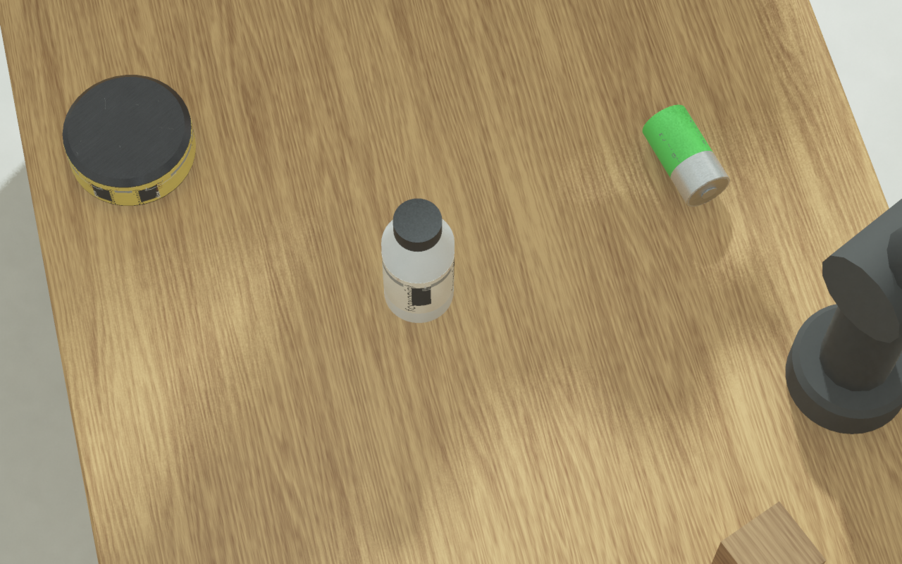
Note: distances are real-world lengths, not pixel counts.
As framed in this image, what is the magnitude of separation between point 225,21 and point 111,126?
128 millimetres

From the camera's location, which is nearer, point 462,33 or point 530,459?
point 530,459

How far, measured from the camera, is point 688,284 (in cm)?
130.8

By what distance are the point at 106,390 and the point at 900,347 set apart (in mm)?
496

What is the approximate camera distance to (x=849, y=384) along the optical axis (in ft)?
4.045

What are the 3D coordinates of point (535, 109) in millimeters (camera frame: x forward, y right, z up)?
(1363, 58, 118)

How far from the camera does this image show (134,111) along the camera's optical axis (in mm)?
1320

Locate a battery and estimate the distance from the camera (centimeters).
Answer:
(686, 155), 131.2 centimeters

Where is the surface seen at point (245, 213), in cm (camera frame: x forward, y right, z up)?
(132.8, -13.7, 4.5)

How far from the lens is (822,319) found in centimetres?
126.0

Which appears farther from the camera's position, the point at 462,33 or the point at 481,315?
the point at 462,33

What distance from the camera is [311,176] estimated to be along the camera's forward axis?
134.0 cm

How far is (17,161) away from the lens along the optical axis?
207.7cm

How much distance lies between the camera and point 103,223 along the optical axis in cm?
132.4

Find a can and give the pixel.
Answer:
(129, 139)

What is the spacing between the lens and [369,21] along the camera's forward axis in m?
1.392

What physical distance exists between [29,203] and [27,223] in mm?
24

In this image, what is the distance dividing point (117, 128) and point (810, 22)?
48.4 cm

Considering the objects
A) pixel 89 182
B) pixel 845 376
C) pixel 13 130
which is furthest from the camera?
pixel 13 130
